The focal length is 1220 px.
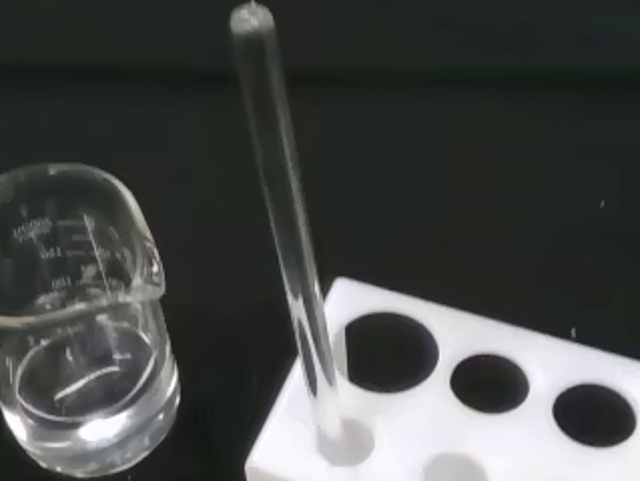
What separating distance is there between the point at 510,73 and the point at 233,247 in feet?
0.51

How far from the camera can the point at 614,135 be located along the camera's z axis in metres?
0.53

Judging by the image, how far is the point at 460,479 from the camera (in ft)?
1.11

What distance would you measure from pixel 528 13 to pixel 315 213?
0.16 metres

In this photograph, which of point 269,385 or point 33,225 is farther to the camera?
point 269,385

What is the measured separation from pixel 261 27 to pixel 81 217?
217 mm

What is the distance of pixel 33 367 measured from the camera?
1.270 ft

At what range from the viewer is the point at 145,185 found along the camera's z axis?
524 mm

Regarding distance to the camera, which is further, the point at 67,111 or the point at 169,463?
the point at 67,111

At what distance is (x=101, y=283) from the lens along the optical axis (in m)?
0.44

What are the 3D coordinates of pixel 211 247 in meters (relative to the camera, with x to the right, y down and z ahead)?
(-0.044, 0.003, 0.501)

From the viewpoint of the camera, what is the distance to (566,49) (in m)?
0.57

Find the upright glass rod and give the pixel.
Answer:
(285, 205)

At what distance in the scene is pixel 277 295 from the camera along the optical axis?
0.48 meters

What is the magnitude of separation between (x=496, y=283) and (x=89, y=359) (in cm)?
17.0

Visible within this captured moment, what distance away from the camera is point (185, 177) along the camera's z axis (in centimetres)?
52.7

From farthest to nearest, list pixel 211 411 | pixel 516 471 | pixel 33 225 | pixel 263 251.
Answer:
pixel 263 251, pixel 211 411, pixel 33 225, pixel 516 471

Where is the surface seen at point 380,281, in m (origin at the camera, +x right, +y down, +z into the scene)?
(0.023, 0.016, 0.485)
